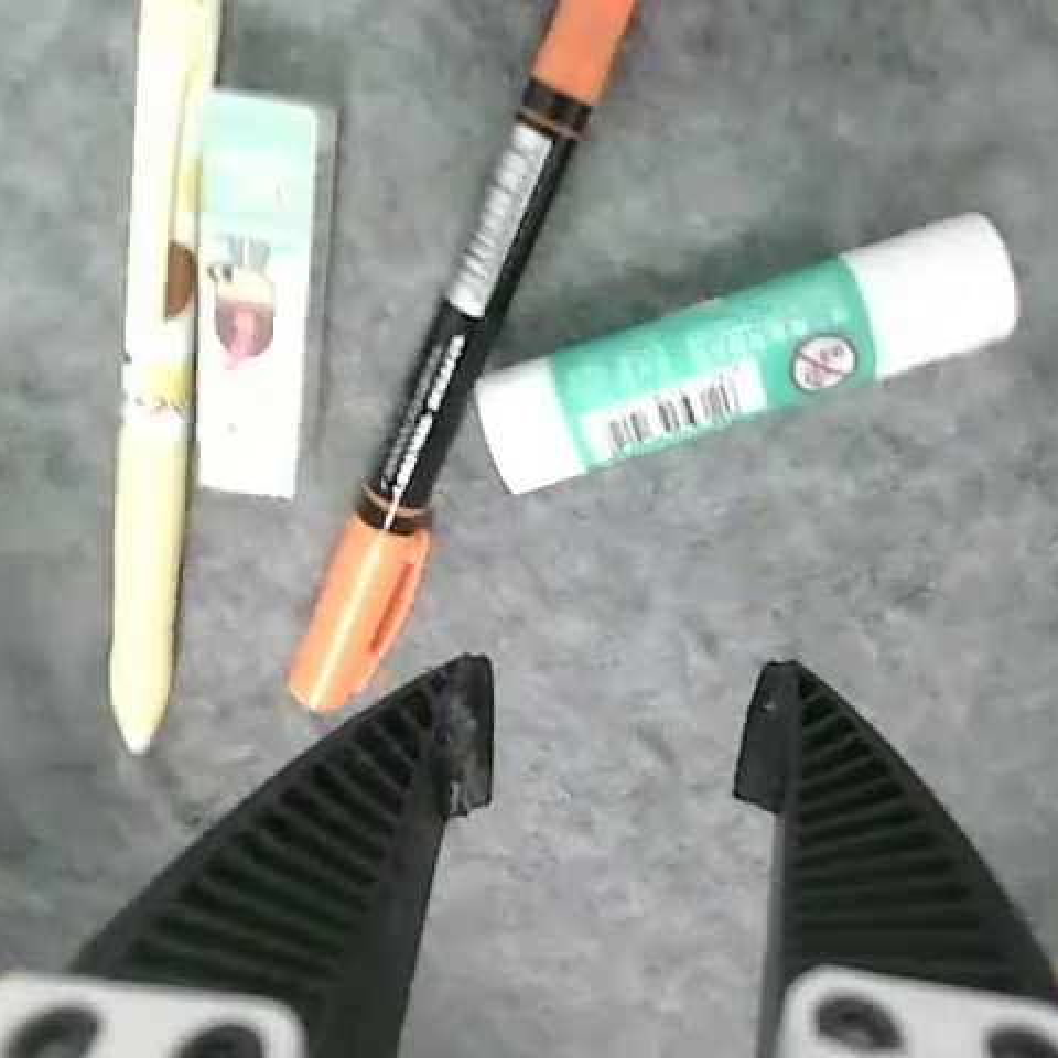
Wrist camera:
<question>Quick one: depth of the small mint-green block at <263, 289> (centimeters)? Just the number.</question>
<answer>14.7</answer>
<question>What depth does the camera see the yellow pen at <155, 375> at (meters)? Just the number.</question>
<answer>0.159</answer>
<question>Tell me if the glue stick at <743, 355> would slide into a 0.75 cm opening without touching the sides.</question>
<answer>no</answer>
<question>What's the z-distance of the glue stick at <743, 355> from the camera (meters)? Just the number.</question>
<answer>0.148</answer>
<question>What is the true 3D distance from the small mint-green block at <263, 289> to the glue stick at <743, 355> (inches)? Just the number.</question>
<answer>2.8</answer>
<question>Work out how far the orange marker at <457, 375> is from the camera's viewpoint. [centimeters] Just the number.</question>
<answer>16.1</answer>
